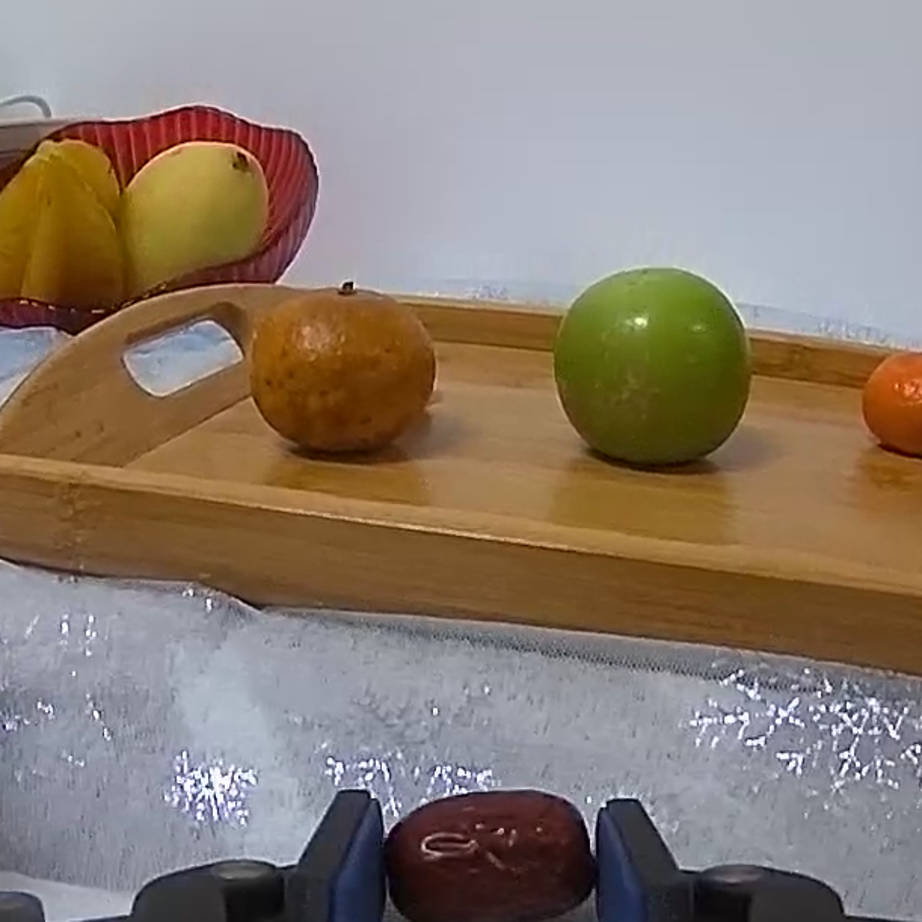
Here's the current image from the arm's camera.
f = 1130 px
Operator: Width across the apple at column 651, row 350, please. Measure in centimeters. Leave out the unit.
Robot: 5.5
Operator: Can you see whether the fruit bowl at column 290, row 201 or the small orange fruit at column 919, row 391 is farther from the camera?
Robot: fruit bowl
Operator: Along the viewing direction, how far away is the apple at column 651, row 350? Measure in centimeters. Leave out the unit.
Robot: 30.4
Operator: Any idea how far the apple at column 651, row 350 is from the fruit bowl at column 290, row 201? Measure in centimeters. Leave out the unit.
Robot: 34.2
